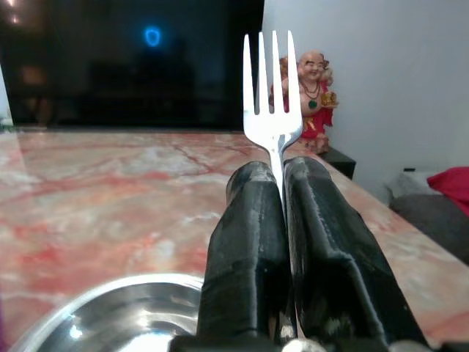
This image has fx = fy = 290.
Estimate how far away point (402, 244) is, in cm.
42.5
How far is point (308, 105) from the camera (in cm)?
134.5
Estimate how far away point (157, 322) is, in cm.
23.9
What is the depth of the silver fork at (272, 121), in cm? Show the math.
Physical span ≈ 2.3 cm
Edge pixels: (243, 121), (301, 121)
Span in the image = 301 - 243 = 58 px
Distance = focal length · physical span / span in the image = 290 · 2.3 / 58 = 11.5 cm
